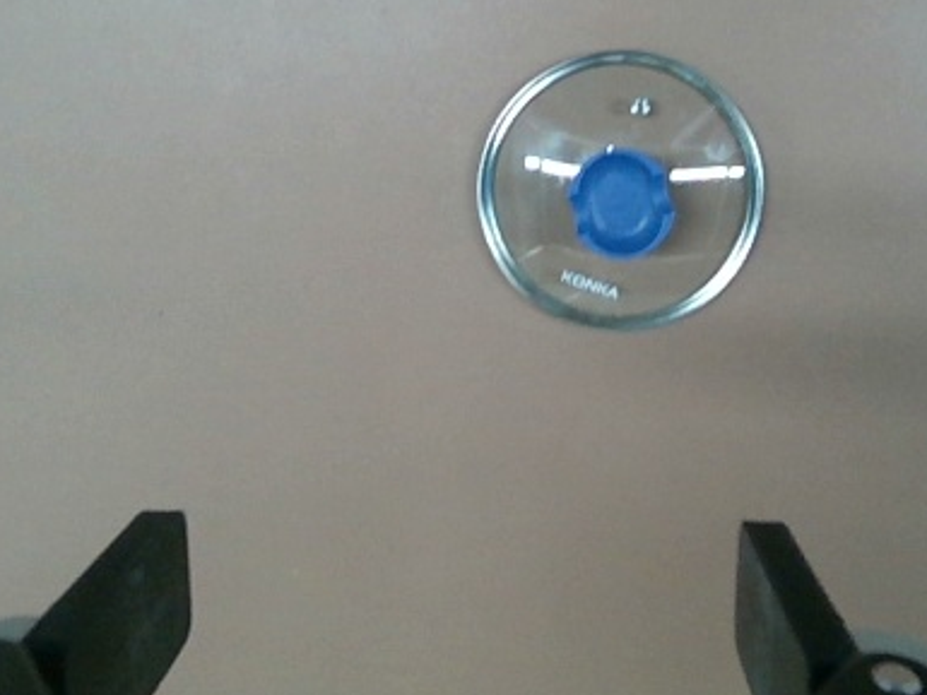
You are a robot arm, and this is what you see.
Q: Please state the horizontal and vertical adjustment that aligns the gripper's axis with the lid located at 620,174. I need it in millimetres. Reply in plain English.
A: It's 63 millimeters right and 57 millimeters up.
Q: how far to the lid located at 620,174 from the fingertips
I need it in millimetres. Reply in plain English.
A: Around 371 millimeters to the lid located at 620,174.
